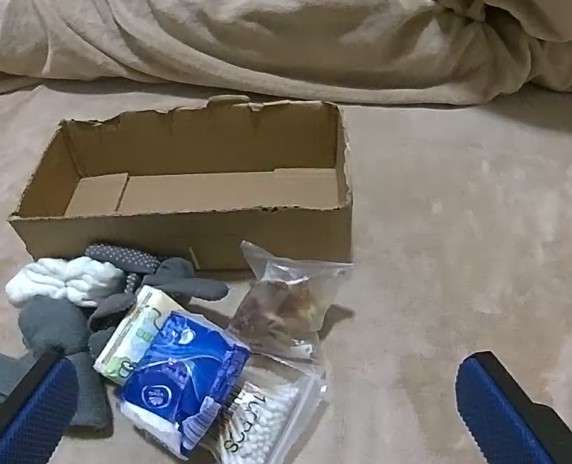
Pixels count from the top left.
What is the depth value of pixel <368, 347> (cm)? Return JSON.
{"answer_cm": 29.9}
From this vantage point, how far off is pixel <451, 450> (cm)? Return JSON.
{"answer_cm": 25.2}
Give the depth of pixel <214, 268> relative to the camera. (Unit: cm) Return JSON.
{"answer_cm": 33.8}
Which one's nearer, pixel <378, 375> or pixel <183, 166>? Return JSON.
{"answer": "pixel <378, 375>"}
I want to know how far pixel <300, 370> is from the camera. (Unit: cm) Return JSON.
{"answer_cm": 28.3}
